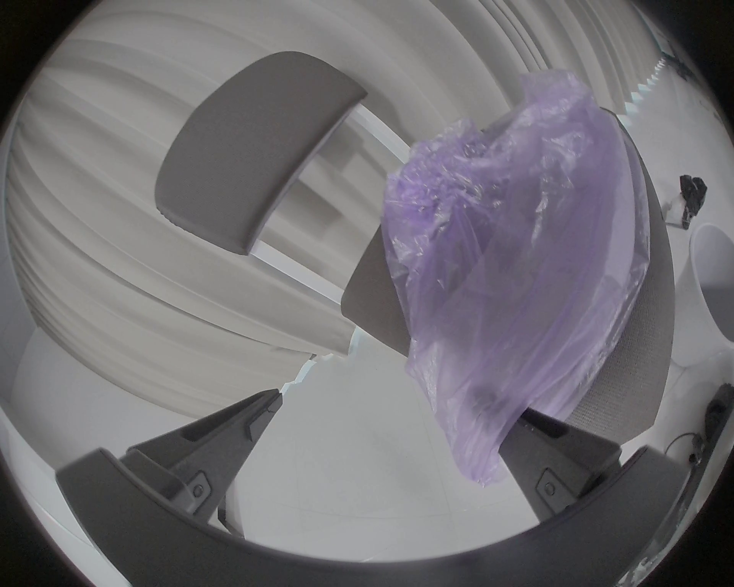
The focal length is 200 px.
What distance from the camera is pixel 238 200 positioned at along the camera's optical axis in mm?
224

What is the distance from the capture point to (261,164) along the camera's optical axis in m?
0.23

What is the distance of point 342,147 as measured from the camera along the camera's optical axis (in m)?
0.40

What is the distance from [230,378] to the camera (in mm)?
1062

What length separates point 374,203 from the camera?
0.49 m

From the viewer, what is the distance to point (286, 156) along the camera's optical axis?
0.25 meters

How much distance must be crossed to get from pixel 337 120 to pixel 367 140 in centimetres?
15.6

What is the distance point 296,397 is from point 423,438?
2.802ft

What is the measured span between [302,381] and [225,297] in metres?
0.74

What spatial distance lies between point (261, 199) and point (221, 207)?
0.06 m

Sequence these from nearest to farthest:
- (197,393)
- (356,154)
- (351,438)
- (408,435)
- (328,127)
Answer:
1. (328,127)
2. (356,154)
3. (408,435)
4. (351,438)
5. (197,393)

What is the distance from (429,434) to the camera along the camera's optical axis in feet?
1.64

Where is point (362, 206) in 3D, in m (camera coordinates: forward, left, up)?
(0.532, 0.012, 0.248)

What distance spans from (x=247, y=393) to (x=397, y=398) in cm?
114.0

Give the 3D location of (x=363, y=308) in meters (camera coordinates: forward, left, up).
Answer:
(0.275, 0.005, -0.019)

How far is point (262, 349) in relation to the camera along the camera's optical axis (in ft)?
3.22

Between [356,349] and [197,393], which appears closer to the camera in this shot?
[356,349]

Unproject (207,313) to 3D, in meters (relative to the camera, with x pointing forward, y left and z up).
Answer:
(0.706, 0.691, -0.084)

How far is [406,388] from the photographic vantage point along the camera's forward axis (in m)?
0.63

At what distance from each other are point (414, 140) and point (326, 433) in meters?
1.14

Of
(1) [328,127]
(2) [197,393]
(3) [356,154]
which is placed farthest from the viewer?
(2) [197,393]

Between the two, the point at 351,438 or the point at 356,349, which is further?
the point at 356,349

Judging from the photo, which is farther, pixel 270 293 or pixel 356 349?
pixel 356 349
